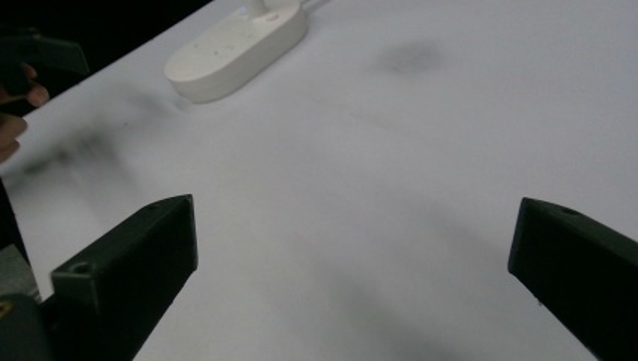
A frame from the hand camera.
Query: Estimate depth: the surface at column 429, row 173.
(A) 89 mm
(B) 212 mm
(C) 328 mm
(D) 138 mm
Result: B
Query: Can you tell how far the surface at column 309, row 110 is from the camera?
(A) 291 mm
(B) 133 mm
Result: A
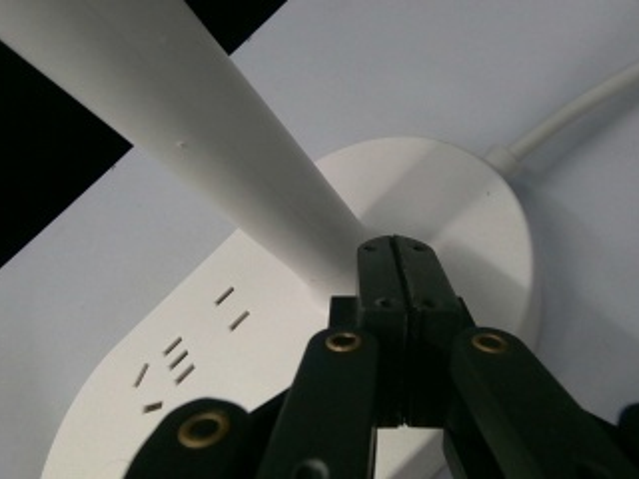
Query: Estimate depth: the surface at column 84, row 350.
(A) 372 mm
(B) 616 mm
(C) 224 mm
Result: C
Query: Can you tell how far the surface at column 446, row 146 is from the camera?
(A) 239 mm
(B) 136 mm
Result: B
